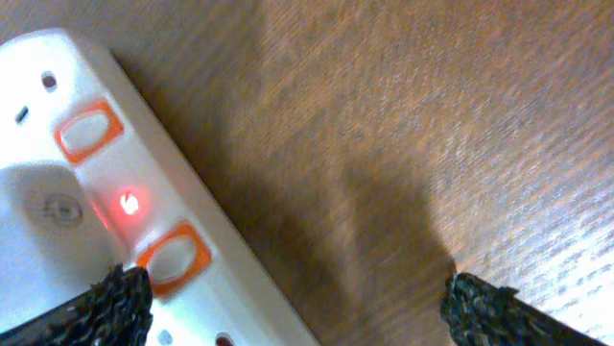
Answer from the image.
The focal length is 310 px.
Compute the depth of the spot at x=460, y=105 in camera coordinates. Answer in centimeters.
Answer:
9.8 cm
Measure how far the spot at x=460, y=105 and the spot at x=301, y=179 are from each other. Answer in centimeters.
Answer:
5.7 cm
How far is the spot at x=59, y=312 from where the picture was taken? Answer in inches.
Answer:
2.6 in
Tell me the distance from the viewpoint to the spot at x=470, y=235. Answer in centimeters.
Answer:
9.8 cm
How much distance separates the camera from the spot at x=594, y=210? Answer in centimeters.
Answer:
8.8 cm
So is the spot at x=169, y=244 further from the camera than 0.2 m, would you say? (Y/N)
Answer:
N
